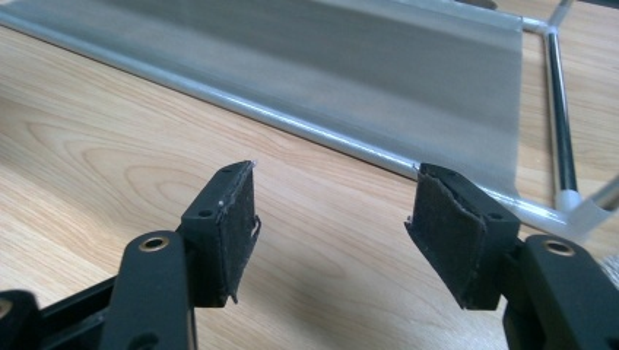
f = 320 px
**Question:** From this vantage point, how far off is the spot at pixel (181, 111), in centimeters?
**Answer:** 20.2 cm.

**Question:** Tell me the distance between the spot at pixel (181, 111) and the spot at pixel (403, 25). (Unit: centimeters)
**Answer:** 23.0 cm.

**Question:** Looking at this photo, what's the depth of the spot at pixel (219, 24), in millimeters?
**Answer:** 284 mm.

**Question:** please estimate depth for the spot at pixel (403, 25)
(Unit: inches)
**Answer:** 12.2 in.

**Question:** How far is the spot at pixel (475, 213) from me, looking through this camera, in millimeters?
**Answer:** 75 mm.

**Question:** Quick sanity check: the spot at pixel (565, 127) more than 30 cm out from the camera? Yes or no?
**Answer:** No.

